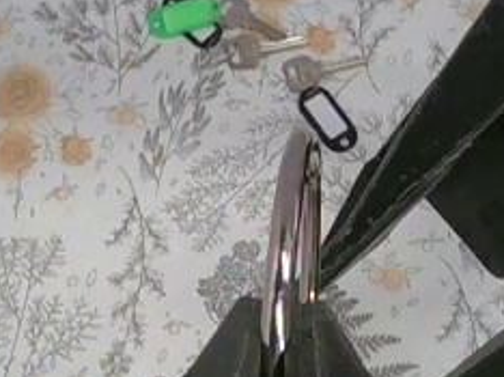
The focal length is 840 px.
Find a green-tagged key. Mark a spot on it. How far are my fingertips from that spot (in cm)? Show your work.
Where the fingertips would meet: at (270, 316), depth ≈ 14.9 cm
Green-tagged key: at (179, 18), depth ≈ 54.6 cm
Forward = object depth - fingertip depth = 54.6 - 14.9 = 39.7 cm
Right of the fingertips ≈ -6.9 cm
Down from the fingertips ≈ -14.4 cm
Total distance = √(forward² + right² + down²) = √(39.7² + (-6.9)² + (-14.4)²) = 42.8 cm
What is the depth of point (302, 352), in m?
0.113
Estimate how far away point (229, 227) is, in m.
0.504
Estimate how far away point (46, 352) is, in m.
0.476
